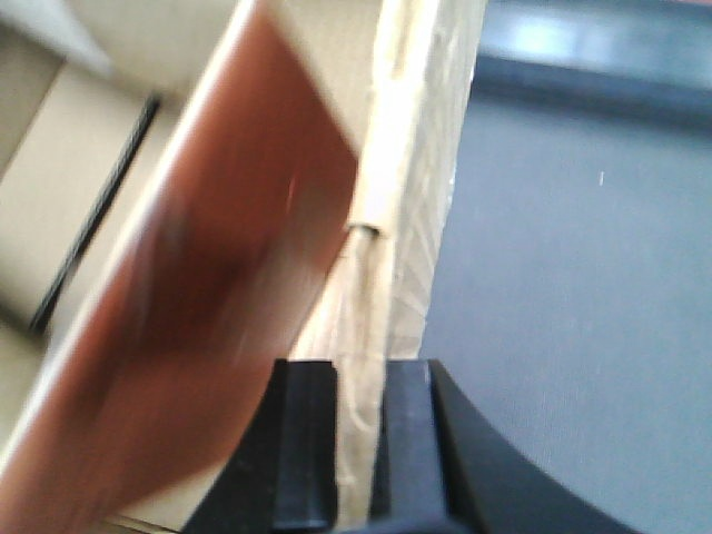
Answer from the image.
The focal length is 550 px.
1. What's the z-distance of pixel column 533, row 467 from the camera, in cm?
7.9 centimetres
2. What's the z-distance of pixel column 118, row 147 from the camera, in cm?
30.4 centimetres
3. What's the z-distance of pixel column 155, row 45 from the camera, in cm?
25.5 centimetres
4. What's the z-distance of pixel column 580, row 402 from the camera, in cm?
52.6 centimetres
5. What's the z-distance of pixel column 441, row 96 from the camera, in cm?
14.3 centimetres
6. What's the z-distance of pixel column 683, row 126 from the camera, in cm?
72.6 centimetres
